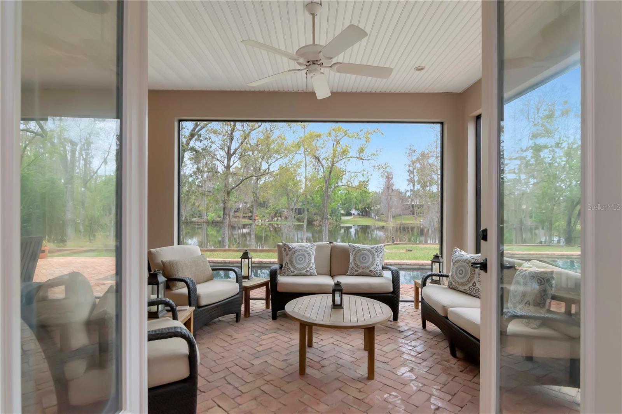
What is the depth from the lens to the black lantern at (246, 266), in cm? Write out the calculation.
Edges: (246, 249), (245, 279)
Real span across the line of sight ≈ 40.6 cm
Span in pixels = √((246 - 245)² + (279 - 249)²) = 30 px
Focal length ≈ 310 px
Distance from the camera = focal length × real span / span in pixels = 310 × 40.6 / 30 = 419.5 cm
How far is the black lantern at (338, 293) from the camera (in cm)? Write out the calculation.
Edges: (337, 281), (337, 308)
Real span across the line of sight ≈ 24.4 cm
Span in pixels = 308 - 281 = 27 px
Distance from the camera = focal length × real span / span in pixels = 310 × 24.4 / 27 = 280.1 cm
